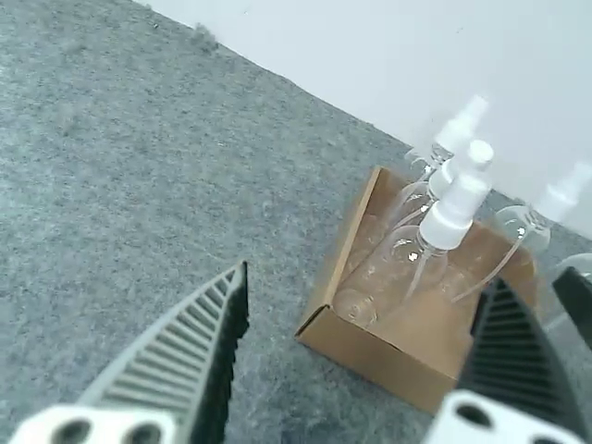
<question>How far are pixel column 368, row 427 and pixel column 29, row 333 from each other? (in centimetres)</question>
<answer>21.6 cm</answer>
<question>Please tell me whether pixel column 520, row 405 or pixel column 29, row 333 is farther from the camera.</question>
<answer>Pixel column 29, row 333</answer>
<question>closest to cam between pixel column 166, row 247 and pixel column 353, row 69?</question>
<answer>Pixel column 166, row 247</answer>
<question>How far off is pixel column 95, row 422 from whoever took this picture? (in centimetres)</question>
<answer>7.2 cm</answer>
<question>How far from the camera would you say pixel column 195, row 214 is? (in centimetres)</question>
<answer>33.7 cm</answer>
<question>Is pixel column 368, row 427 less than 36 cm from the camera?</question>
<answer>Yes</answer>
<question>Checking: how far is pixel column 95, row 422 from pixel column 353, row 69? (in centimetres)</question>
<answer>52.5 cm</answer>
